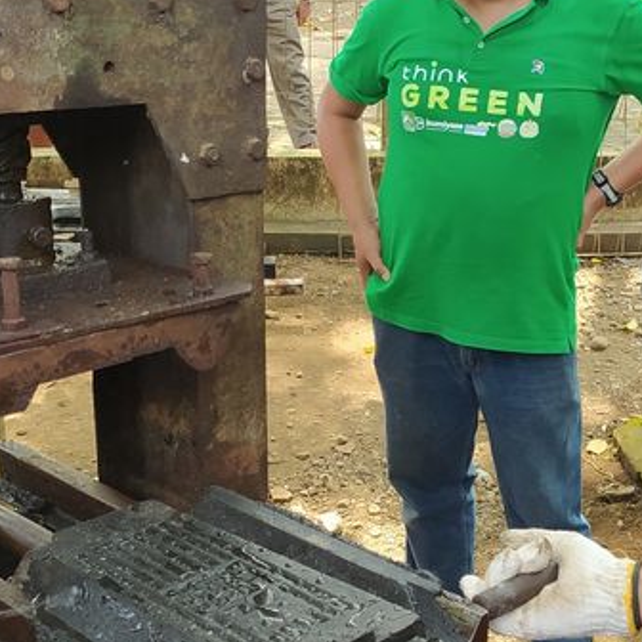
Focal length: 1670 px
the white glove located at (x=568, y=595) grip opening = 0.12 metres
the white glove located at (x=568, y=595) z-depth = 1.84 metres
